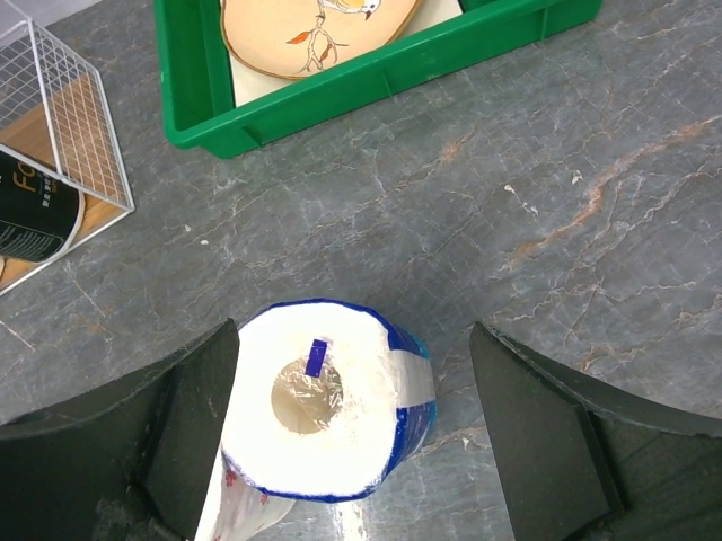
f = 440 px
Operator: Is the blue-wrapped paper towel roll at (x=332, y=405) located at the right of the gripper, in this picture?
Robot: no
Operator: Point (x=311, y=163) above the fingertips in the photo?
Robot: yes
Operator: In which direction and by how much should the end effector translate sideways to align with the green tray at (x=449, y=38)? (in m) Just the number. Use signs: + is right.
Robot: 0.069
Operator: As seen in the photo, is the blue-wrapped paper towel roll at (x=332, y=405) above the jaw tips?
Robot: no
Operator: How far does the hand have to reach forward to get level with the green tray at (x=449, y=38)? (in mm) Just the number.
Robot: 249
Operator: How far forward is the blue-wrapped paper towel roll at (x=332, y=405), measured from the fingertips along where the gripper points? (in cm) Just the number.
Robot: 1.2
